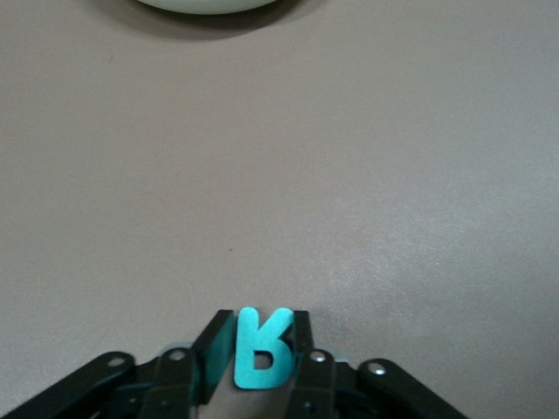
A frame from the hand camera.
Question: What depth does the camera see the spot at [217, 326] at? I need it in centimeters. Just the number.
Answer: 14.3

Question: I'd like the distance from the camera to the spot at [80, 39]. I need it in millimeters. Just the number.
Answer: 233

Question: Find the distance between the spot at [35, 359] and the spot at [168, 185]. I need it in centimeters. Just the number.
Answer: 10.2

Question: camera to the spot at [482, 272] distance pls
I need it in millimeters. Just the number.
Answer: 177

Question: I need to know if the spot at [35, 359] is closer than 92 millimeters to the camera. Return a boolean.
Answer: False

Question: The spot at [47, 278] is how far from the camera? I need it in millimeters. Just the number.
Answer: 166

